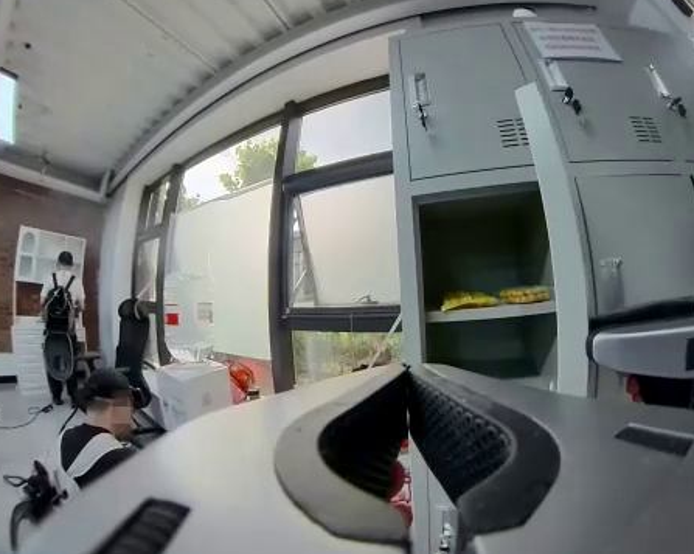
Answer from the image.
What's the distance from my viewpoint to pixel (329, 270), in m?
Answer:
1.5m
Roughly how far is pixel (224, 67) from pixel (336, 92) in the actual scene, in m?
Answer:
1.0m
Camera-wise, pixel (437, 126) or pixel (224, 67), which is closer?
Answer:
Pixel (437, 126)
Tell me the distance from the viewpoint to pixel (239, 298). Answer in m.
Answer:
1.7m
